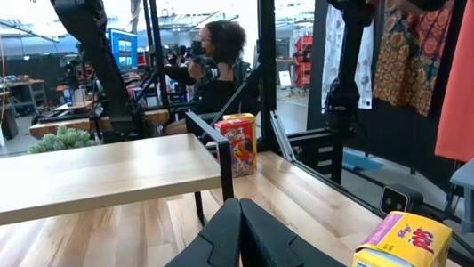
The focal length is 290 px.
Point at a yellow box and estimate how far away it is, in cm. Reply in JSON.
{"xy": [405, 245], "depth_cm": 18.9}
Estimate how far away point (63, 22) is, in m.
0.54
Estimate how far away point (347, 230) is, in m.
0.43
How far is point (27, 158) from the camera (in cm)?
39.1
